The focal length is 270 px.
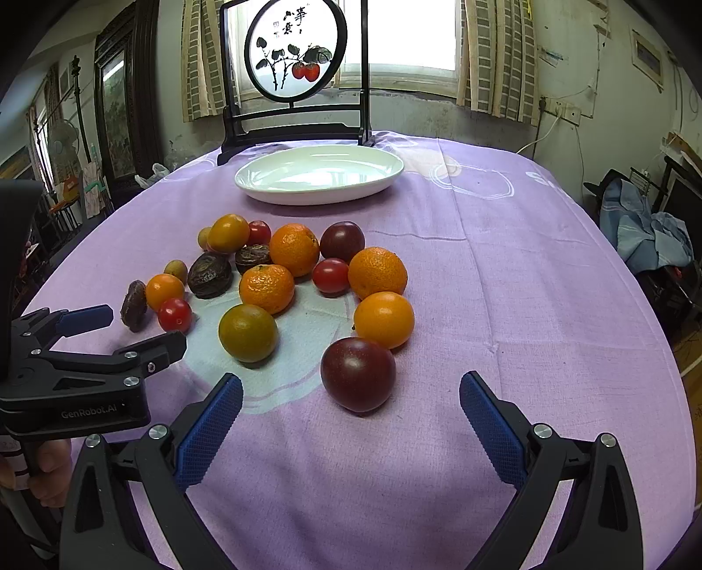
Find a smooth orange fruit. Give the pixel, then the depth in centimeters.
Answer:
(384,320), 16.1 centimeters

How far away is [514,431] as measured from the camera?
0.06 meters

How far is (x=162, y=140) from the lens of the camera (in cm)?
117.2

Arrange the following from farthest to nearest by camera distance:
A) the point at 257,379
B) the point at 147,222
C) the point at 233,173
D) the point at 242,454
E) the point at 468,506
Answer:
the point at 233,173 → the point at 147,222 → the point at 257,379 → the point at 242,454 → the point at 468,506

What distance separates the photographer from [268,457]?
12.5 cm

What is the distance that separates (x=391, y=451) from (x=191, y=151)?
1.72m

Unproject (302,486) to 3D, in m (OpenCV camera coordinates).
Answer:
(-0.026, 0.098, 0.114)

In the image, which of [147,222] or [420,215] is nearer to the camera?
[420,215]

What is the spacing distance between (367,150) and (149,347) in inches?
18.06

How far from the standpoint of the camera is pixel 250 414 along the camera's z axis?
14.4 centimetres

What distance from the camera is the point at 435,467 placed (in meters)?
0.12

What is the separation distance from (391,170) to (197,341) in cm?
35.7

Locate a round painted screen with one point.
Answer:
(296, 53)

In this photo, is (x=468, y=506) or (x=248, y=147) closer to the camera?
(x=468, y=506)

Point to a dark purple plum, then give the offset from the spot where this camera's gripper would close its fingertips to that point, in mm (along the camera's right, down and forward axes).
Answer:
(358, 374), offset (2, 1, 1)

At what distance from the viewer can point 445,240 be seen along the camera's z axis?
0.898 ft

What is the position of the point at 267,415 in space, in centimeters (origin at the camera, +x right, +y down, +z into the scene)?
(-5.0, 6.9, 14.4)

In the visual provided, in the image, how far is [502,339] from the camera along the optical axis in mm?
176

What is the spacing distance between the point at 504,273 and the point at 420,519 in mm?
219

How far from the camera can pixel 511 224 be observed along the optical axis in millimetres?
296
